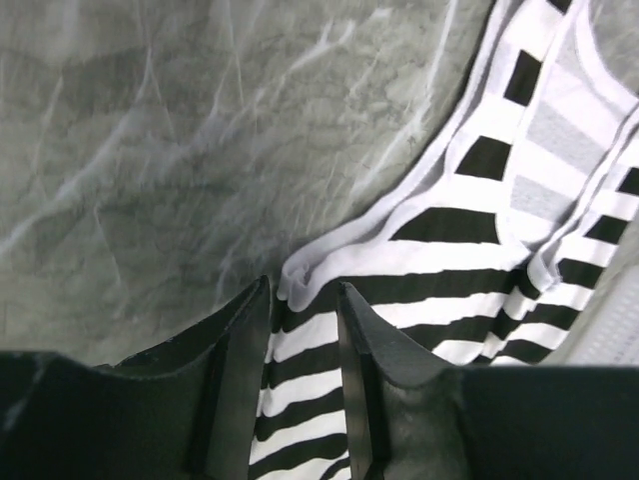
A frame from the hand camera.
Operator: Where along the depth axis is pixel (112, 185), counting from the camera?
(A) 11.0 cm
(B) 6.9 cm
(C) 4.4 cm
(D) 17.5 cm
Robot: (A) 11.0 cm
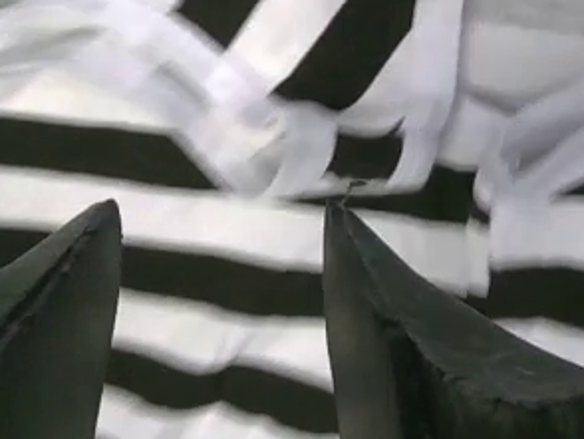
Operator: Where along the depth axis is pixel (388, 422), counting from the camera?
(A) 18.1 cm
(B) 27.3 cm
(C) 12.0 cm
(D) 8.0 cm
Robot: (D) 8.0 cm
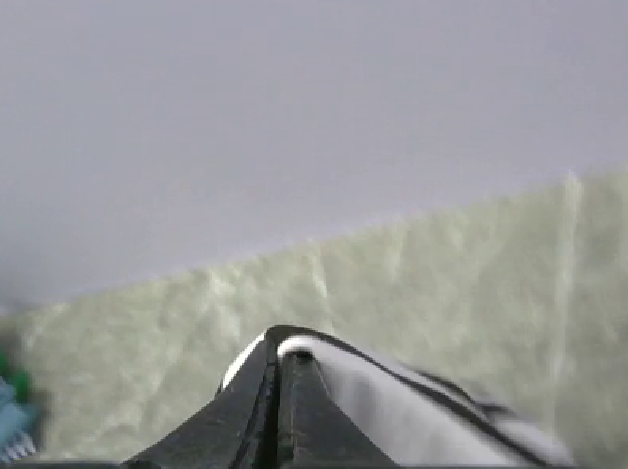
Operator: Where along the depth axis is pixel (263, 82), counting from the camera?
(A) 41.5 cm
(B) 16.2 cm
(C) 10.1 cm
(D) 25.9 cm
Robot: (A) 41.5 cm
